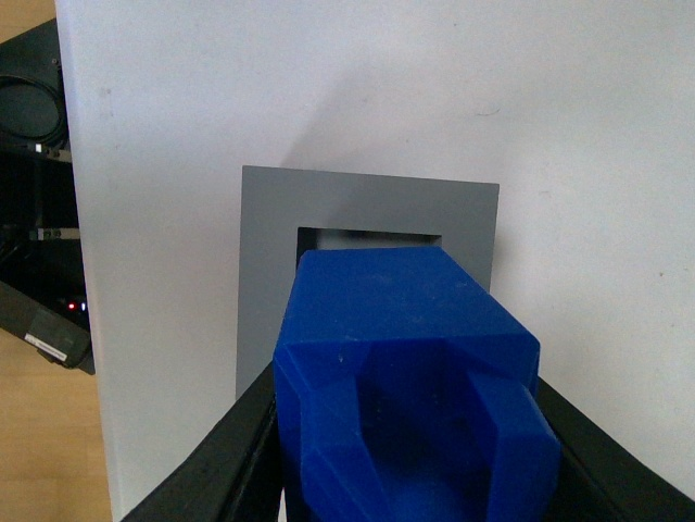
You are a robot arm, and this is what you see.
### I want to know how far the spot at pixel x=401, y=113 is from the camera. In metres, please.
0.232m

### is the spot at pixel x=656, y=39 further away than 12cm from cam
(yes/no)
yes

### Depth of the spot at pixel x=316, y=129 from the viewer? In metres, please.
0.227m

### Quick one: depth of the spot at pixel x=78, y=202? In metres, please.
0.219m

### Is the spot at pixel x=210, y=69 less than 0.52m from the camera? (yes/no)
yes

